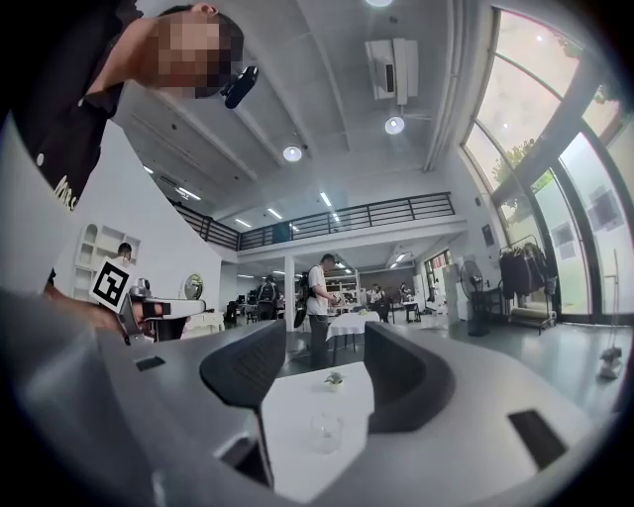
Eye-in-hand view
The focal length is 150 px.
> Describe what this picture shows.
A fisheye view from a gripper looks over a white surface with a small plant and a clear glass, in a bright, high-ceilinged room where several people are standing or working.
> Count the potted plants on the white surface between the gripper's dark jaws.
There is one potted plant.
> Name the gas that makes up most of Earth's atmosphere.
Nitrogen
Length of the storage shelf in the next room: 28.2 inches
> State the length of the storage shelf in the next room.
28.2 inches
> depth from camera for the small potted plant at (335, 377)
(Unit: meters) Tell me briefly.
About 0.49 m from the camera.
